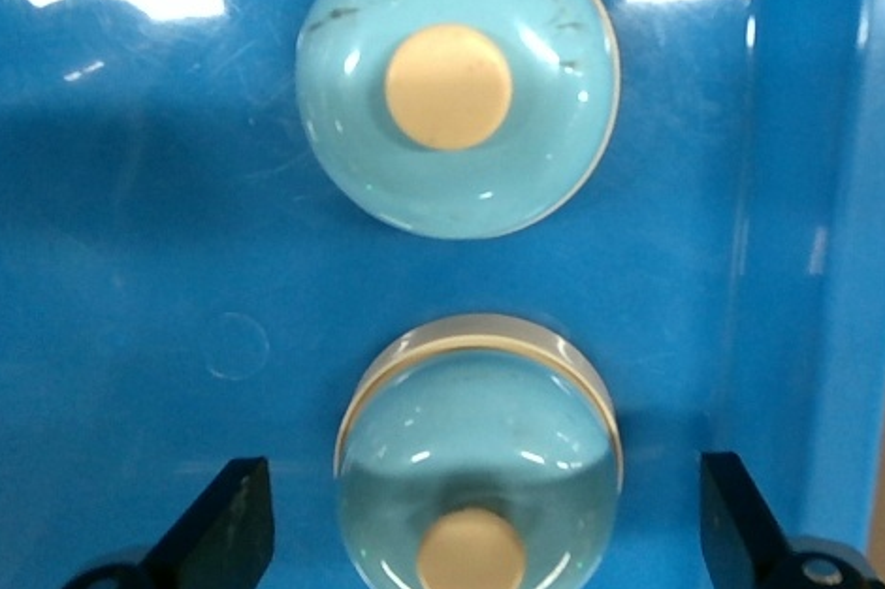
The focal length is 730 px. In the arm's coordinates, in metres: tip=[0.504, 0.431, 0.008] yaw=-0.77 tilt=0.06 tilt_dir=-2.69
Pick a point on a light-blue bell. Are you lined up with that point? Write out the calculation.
Light-blue bell: pixel (473, 492)
Where the gripper would land: (485, 467)
Gap right in the picture ≈ 0.000 m
Gap up in the picture ≈ 0.011 m (measured in the arm's xy plane; from this camera angle, the point appears below the landing spot)
Picture right, in the arm's axes = (cos(yaw), sin(yaw)) = (cos(-0.77), sin(-0.77)) = (0.718, -0.696)
Picture up, in the arm's axes = (-sin(yaw), cos(yaw)) = (0.696, 0.718)
Move = gap right × picture right + gap up × picture up = 0.000 × (0.718, -0.696) + 0.011 × (0.696, 0.718) = (0.008, 0.008) m
Target = tip + move = (0.504, 0.431) + (0.008, 0.008) = (0.512, 0.439) m
Length of the move = √(0.008² + 0.008²) = 0.011 m
Lined up (within 0.02 m)? 0.011 < 0.02, so yes
